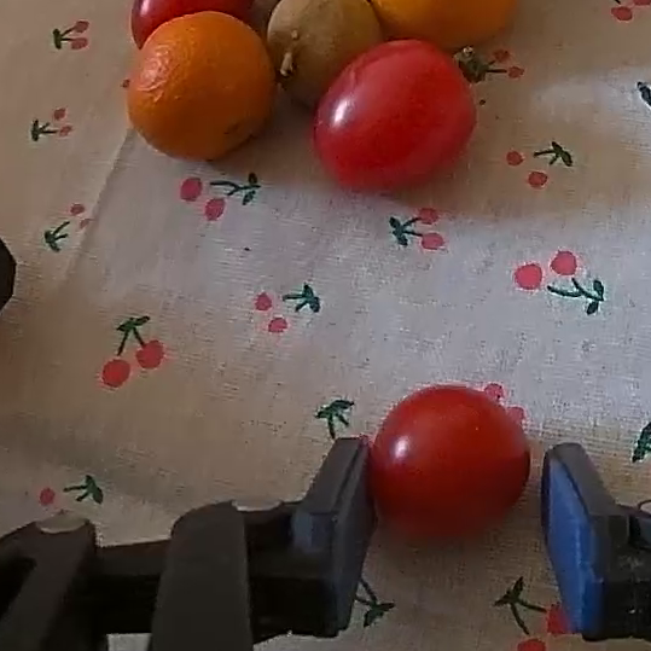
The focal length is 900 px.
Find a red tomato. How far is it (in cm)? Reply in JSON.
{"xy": [449, 453], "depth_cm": 13.6}
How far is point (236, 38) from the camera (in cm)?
19.2
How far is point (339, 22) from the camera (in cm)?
20.0
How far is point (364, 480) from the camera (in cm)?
13.1
